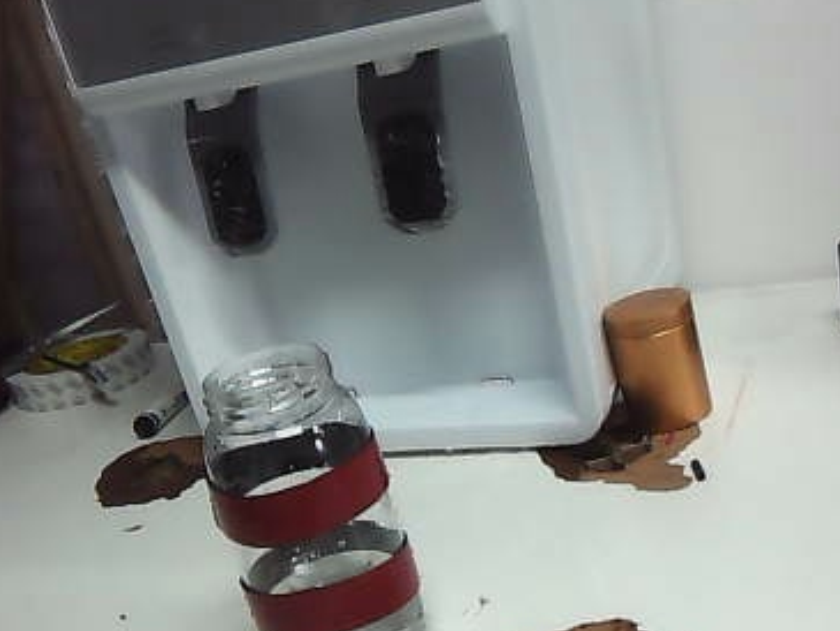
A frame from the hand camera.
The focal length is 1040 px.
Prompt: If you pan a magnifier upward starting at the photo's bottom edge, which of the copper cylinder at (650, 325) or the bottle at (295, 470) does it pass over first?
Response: the bottle

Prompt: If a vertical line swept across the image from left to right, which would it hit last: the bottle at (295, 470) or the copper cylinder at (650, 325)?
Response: the copper cylinder

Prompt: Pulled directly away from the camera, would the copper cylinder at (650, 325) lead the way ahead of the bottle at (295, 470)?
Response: yes

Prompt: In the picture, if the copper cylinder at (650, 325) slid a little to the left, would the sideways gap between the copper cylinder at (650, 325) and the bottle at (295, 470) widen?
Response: no

